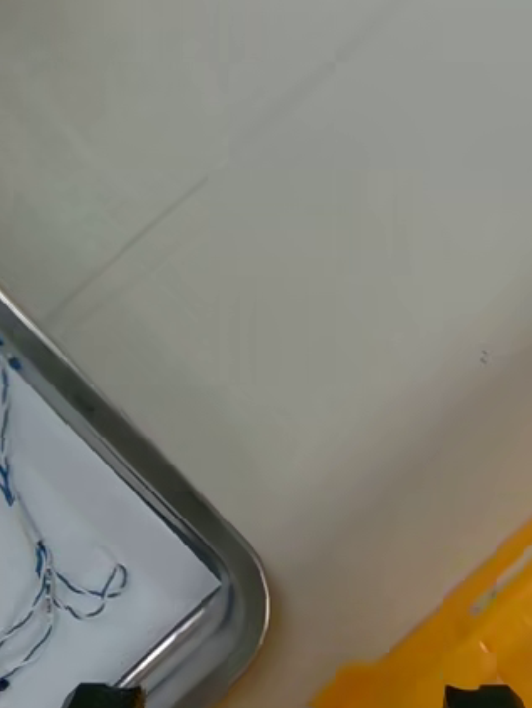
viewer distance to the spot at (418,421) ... 288 millimetres
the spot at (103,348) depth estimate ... 283 millimetres
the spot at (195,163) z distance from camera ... 285 millimetres
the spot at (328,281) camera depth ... 287 millimetres
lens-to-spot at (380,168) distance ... 288 millimetres
